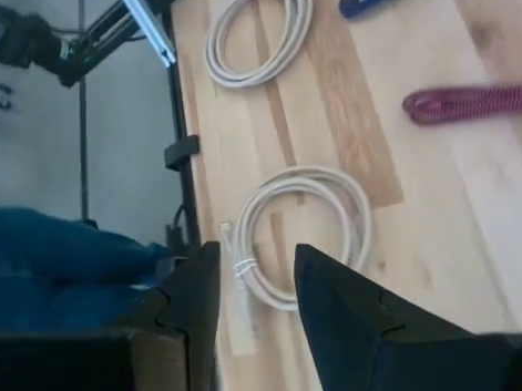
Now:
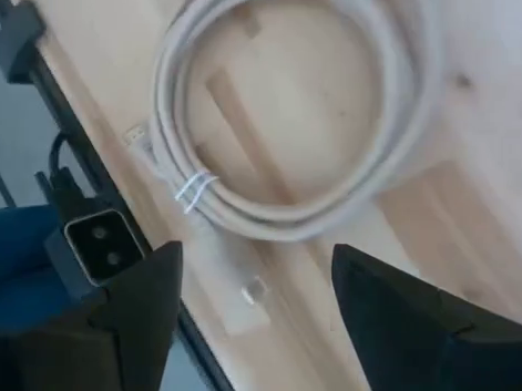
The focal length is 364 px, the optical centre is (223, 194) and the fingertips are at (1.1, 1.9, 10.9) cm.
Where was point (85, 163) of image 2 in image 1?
[189, 228]
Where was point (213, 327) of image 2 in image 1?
[224, 349]
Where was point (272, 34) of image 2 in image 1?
[308, 207]
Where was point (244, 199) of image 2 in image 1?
[267, 281]
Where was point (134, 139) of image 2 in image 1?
[223, 228]
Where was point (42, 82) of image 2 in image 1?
[183, 175]
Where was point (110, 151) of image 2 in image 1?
[205, 227]
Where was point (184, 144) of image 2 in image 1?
[248, 243]
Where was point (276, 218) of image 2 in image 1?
[279, 295]
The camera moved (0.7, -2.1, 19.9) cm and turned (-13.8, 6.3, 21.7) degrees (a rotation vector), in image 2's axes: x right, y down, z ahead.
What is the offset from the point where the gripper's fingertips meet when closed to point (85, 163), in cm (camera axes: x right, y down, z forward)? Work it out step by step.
In image 1: (189, 228)
Lens distortion: small
Corrected for the turn = (189, 228) rotated by (13.8, -6.3, -21.7) degrees = (147, 160)
Parallax in x = 147 - 85 = 62 px
Pixels from centre = 147 - 223 = -76 px
Depth = (focal length * move right - pixels from centre * move ahead) / parallax = (364 * 0.7 - (-76) * 19.9) / 62 = (254.8 - (-1512.4)) / 62 = 1767.2 / 62 = 28.5 cm
Right of the camera = (x - centre x) * depth / focal length = (85 - 223) * 28.5 / 364 = -10.8 cm
Down from the camera = (y - centre y) * depth / focal length = (163 - 194) * 28.5 / 364 = -2.4 cm
From the fingertips = (right, down, depth) - fingertips = (-10.8, -2.4, 28.5) - (1.1, 1.9, 10.9) = (-11.9, -4.3, 17.6) cm
Between the fingers? no
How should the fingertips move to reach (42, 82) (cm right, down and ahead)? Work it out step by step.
In image 1: (183, 175)
Lens distortion: small
Corrected for the turn = (183, 175) rotated by (13.8, -6.3, -21.7) degrees = (119, 110)
Parallax in x = 119 - 42 = 77 px
Pixels from centre = 119 - 223 = -104 px
Depth = (focal length * move right - pixels from centre * move ahead) / parallax = (364 * 0.7 - (-104) * 19.9) / 77 = (254.8 - (-2069.6)) / 77 = 2324.4 / 77 = 30.2 cm
Right of the camera ≈ -15.2 cm
Down from the camera ≈ -9.4 cm
From the fingertips = (right, down, depth) - fingertips = (-15.2, -9.4, 30.2) - (1.1, 1.9, 10.9) = (-16.3, -11.3, 19.3) cm
Between the fingers? no
